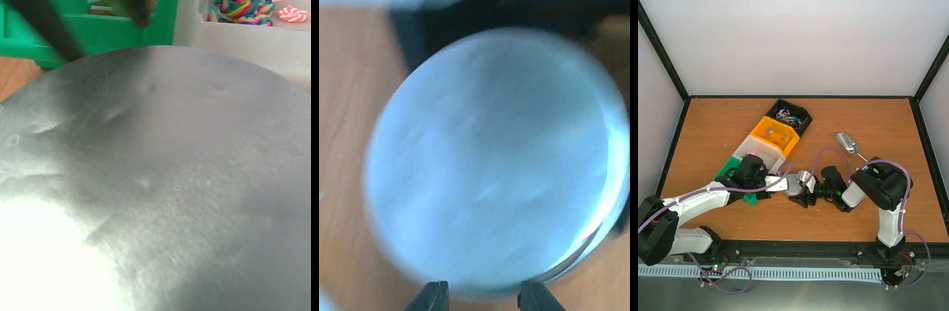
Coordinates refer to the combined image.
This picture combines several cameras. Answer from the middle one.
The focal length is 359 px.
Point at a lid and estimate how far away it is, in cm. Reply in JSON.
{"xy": [495, 167], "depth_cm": 10.4}
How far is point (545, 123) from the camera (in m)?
0.103
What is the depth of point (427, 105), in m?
0.120
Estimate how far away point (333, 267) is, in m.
0.197
